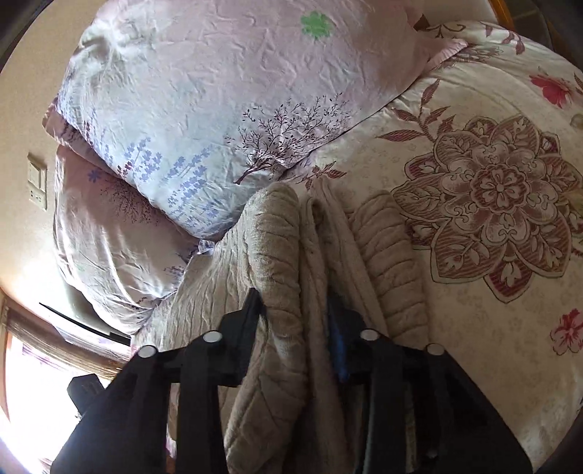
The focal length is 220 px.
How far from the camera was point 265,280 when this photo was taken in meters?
0.113

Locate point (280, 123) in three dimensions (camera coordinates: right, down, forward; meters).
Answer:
(-0.010, -0.100, 0.179)

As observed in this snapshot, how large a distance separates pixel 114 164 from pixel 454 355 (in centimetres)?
37.1

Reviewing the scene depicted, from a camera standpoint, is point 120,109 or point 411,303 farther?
point 120,109

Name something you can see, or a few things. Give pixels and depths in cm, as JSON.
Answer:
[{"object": "beige sweater", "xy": [269, 291], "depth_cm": 11.0}, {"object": "beige knitted garment", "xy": [277, 255], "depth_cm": 11.9}]

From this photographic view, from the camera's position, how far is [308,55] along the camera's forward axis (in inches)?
5.00

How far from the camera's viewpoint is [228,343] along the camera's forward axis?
7.7cm

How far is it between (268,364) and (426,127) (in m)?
0.199

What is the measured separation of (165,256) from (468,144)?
0.383 metres

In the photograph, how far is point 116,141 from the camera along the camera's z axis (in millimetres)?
181

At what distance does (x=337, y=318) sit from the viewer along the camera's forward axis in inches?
3.53

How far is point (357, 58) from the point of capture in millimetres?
131

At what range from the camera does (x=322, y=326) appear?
101mm

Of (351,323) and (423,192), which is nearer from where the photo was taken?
(351,323)

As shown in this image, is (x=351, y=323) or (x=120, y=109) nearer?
(x=351, y=323)

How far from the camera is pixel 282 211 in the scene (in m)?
0.134

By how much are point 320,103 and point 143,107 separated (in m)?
0.164

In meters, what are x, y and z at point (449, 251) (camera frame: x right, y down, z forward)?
(0.088, 0.008, 0.102)
